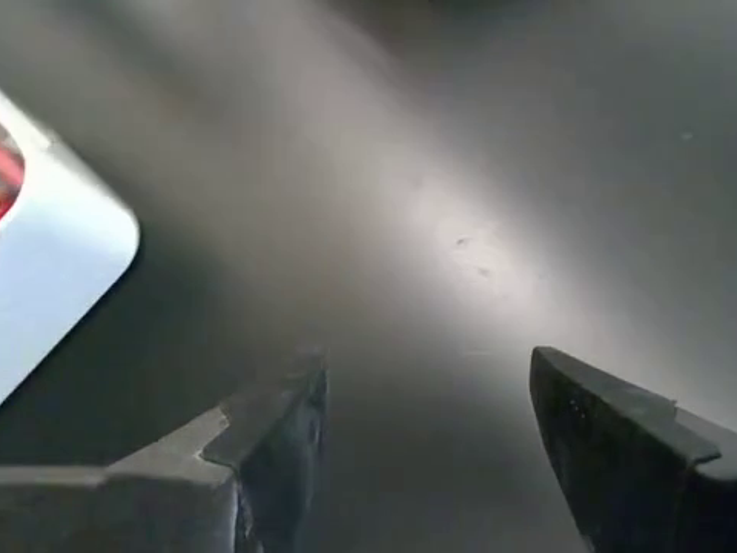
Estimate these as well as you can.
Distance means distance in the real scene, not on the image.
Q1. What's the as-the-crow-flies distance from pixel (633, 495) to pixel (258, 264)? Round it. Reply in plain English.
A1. ~21 cm

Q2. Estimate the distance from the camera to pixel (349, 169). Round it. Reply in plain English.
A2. The camera is 26 cm from pixel (349, 169).

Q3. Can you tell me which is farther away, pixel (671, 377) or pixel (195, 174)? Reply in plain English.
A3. Pixel (195, 174).

